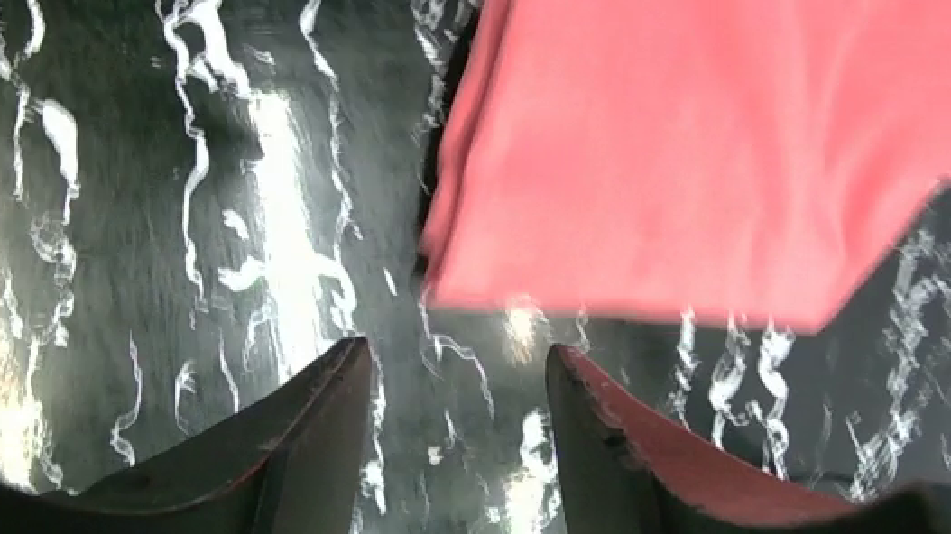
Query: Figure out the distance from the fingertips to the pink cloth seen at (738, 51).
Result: 20.9 centimetres
